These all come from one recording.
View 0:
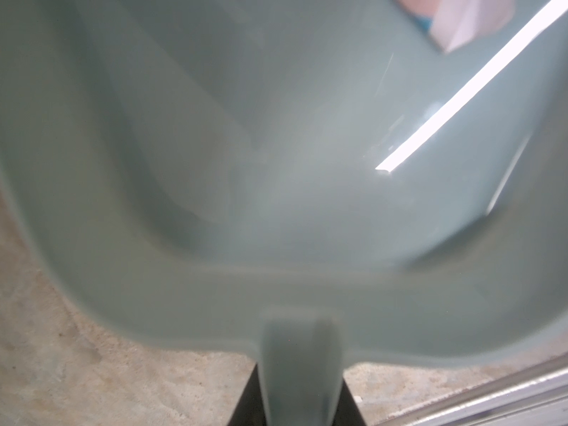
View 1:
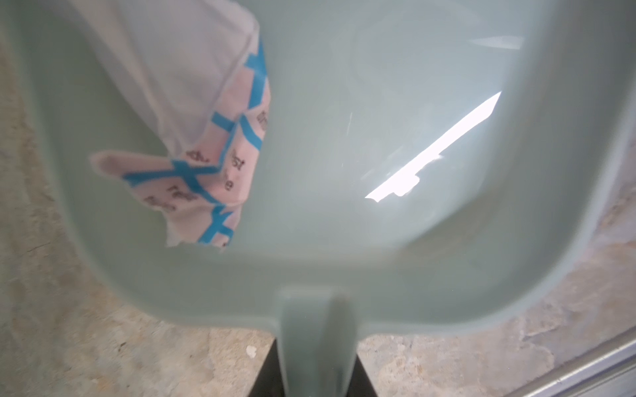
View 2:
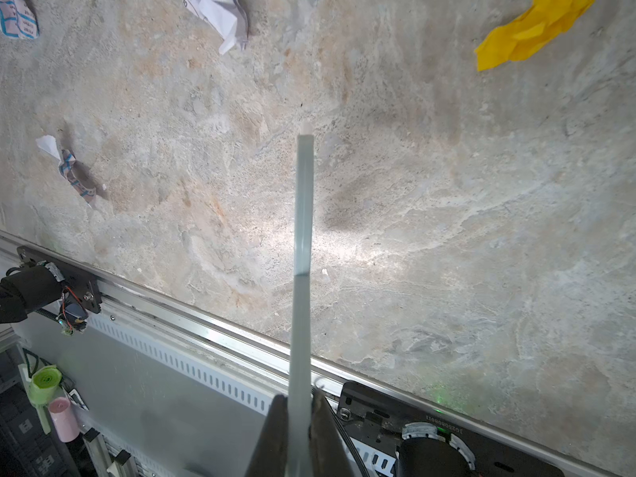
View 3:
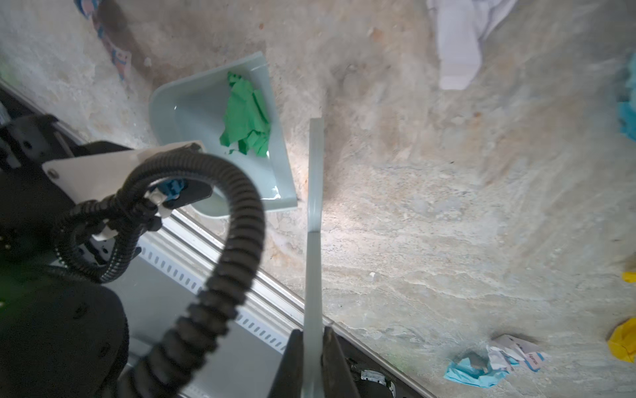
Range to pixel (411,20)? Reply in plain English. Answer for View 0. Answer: Roughly 2.1 inches.
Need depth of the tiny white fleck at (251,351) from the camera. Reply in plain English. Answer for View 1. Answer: 5.3 inches, roughly.
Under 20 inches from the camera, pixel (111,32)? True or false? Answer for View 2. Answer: True
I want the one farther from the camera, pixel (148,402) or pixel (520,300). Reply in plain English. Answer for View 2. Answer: Pixel (148,402) is further.
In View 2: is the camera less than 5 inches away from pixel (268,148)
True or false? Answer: False
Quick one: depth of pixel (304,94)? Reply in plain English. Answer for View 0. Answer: It's 2.5 inches away.
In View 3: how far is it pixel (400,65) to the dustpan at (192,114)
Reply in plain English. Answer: Roughly 7.5 inches.
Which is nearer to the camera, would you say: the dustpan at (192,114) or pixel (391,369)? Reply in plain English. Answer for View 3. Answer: The dustpan at (192,114), it seems.
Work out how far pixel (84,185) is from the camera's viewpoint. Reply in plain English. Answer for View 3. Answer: The camera is 5.9 inches from pixel (84,185).
